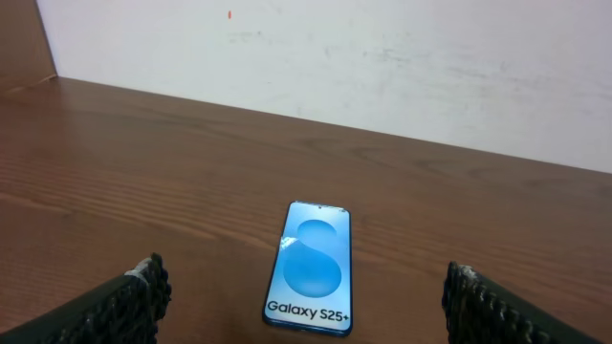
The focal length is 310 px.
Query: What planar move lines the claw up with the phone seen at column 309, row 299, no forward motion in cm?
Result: 0.1 cm to the right / 14.4 cm down.
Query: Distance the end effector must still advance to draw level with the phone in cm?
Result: ~12.1 cm.
